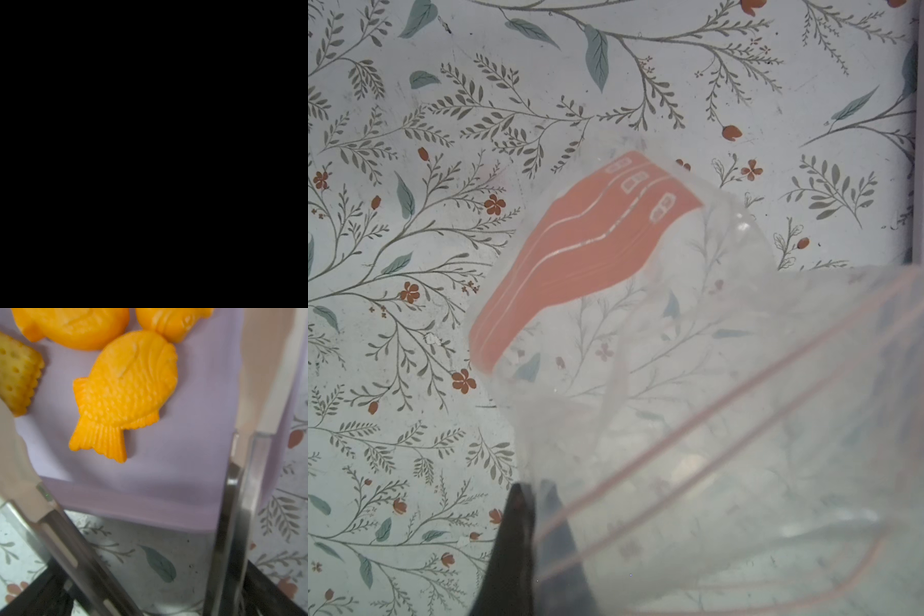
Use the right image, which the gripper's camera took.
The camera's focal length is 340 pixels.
Q1. Depth to the surface at (754, 166), please.
Options: 24.3 cm | 35.0 cm
A1. 24.3 cm

Q2. How far is the surface at (346, 319) from me, looking through this camera?
Options: 7.7 cm | 41.3 cm | 23.6 cm | 13.5 cm
A2. 23.6 cm

Q3. Please report the distance between the lens and the surface at (464, 357).
Options: 3.0 cm | 24.6 cm | 6.1 cm | 12.2 cm
A3. 24.6 cm

Q4. What's the distance from my viewpoint to the surface at (434, 132)?
Options: 131.8 cm | 40.7 cm | 73.2 cm | 22.6 cm
A4. 22.6 cm

Q5. Give me the range from the camera to the surface at (324, 72).
Options: 21.5 cm | 116.2 cm | 66.2 cm | 37.8 cm
A5. 21.5 cm

Q6. How far is the surface at (736, 142) from where the picture was taken?
Options: 38.9 cm | 24.1 cm
A6. 24.1 cm

Q7. Taking 40 cm as the threshold, is the surface at (552, 151) beyond it from the camera?
Options: Yes | No
A7. No

